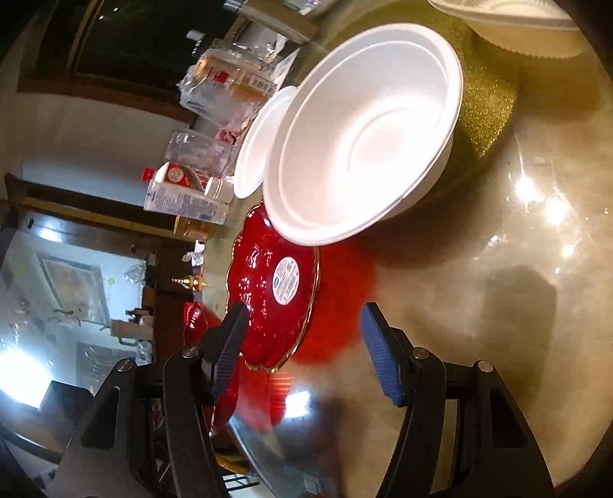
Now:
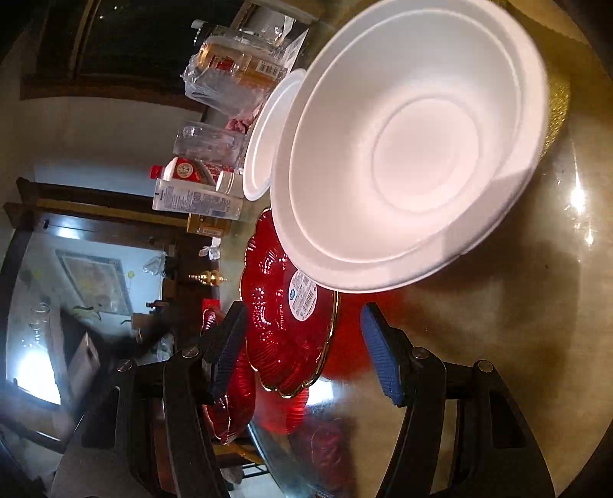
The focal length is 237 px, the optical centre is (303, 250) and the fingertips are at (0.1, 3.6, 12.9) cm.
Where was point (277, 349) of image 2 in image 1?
[262, 333]
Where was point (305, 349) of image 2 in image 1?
[287, 329]
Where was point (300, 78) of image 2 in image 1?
[290, 94]
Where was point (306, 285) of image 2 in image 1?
[289, 272]
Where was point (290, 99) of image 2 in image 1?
[282, 111]
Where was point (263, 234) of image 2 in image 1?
[250, 230]
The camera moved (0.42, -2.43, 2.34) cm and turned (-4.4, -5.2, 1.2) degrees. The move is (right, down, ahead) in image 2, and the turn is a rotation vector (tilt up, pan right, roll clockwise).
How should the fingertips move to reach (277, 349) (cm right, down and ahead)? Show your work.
In image 1: (262, 333)
Lens distortion: small
Without the rotation = (262, 333) rotated by (4.4, 5.2, -1.2) degrees = (286, 313)
Parallax in y = 313 − 349 = -36 px
Pixels from centre = 313 − 250 = 63 px
Depth = (focal length × move down − pixels from centre × move ahead) / parallax = (237 × (-2.43) − 63 × 2.34) / (-36) = (-575.91 − 147.42) / (-36) = -723.33 / (-36) = 20.1 cm
Right of the camera ≈ -2.3 cm
Down from the camera ≈ 8.9 cm
From the fingertips = (right, down, depth) − fingertips = (-2.3, 8.9, 20.1) − (0.1, 3.6, 12.9) = (-2.4, 5.3, 7.2) cm
Would the fingertips close on that exact spot? no
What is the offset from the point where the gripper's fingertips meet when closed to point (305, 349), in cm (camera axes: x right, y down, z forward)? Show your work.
In image 1: (287, 329)
Lens distortion: small
Without the rotation = (287, 329) rotated by (4.4, 5.2, -1.2) degrees = (310, 309)
Parallax in y = 309 − 349 = -40 px
Pixels from centre = 309 − 250 = 59 px
Depth = (focal length × move down − pixels from centre × move ahead) / parallax = (237 × (-2.43) − 59 × 2.34) / (-40) = (-575.91 − 138.06) / (-40) = -713.97 / (-40) = 17.8 cm
Right of the camera ≈ 0.2 cm
Down from the camera ≈ 8.0 cm
From the fingertips = (right, down, depth) − fingertips = (0.2, 8.0, 17.8) − (0.1, 3.6, 12.9) = (0.1, 4.4, 4.9) cm
Would the fingertips close on that exact spot? no
